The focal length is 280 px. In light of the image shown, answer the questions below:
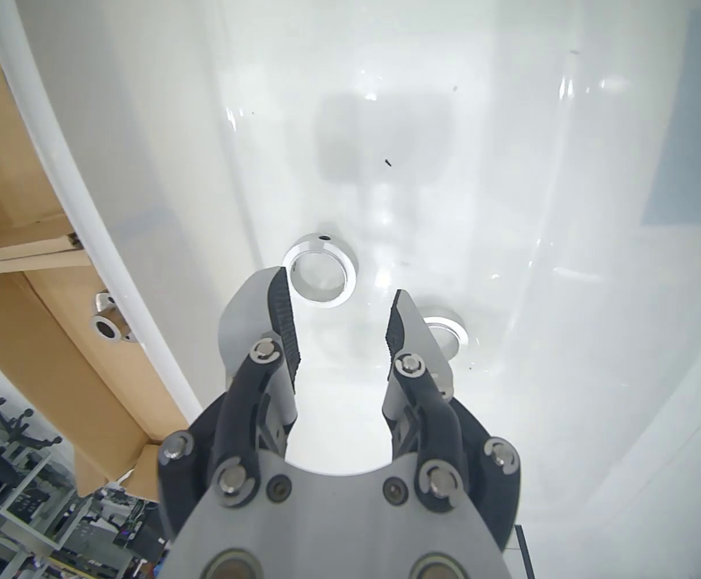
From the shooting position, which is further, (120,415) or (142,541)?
(142,541)

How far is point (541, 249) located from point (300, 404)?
0.767 ft

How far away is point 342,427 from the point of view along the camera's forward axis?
0.275 metres

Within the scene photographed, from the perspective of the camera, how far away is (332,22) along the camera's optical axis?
0.123m

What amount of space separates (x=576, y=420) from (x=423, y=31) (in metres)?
0.301

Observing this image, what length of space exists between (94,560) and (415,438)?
15.164 feet

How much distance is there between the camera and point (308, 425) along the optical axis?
279 millimetres

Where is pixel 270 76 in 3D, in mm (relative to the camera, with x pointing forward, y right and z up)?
(136, -41, 108)

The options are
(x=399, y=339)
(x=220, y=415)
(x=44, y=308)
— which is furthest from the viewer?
(x=44, y=308)

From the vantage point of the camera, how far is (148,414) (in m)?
0.323

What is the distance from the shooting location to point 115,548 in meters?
2.527

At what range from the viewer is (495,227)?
161 mm

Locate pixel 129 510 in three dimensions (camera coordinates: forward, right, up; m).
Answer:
(2.668, -2.468, -2.473)

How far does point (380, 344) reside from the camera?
214 millimetres

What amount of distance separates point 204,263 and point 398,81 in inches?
6.55

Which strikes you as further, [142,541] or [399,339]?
[142,541]

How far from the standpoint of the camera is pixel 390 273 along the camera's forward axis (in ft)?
0.601

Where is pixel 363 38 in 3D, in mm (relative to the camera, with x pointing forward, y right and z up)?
(125, 6, 116)

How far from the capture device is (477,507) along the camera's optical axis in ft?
0.203

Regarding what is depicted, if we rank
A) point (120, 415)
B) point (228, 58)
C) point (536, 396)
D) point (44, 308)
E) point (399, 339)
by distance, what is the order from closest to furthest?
1. point (399, 339)
2. point (228, 58)
3. point (536, 396)
4. point (44, 308)
5. point (120, 415)

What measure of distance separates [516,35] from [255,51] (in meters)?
0.122

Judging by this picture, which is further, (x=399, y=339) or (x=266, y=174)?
(x=266, y=174)

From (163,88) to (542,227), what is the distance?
226 mm
